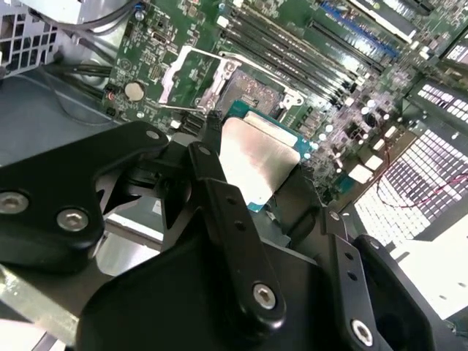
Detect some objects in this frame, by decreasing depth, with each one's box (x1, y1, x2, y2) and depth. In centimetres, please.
black cable: [56, 75, 104, 102], 33.5 cm
black cable: [43, 64, 112, 78], 31.9 cm
black cable: [80, 38, 115, 65], 30.7 cm
black memory slot: [233, 22, 346, 93], 29.9 cm
green motherboard: [102, 0, 468, 191], 29.7 cm
black memory slot: [309, 21, 385, 74], 29.2 cm
black cable: [78, 12, 132, 37], 29.0 cm
blue memory slot: [320, 2, 399, 58], 28.4 cm
black memory slot: [235, 10, 357, 80], 28.3 cm
black memory slot: [237, 29, 343, 96], 28.2 cm
black memory slot: [224, 30, 337, 101], 28.2 cm
black cable: [30, 0, 140, 31], 23.3 cm
red wire: [377, 135, 468, 208], 23.2 cm

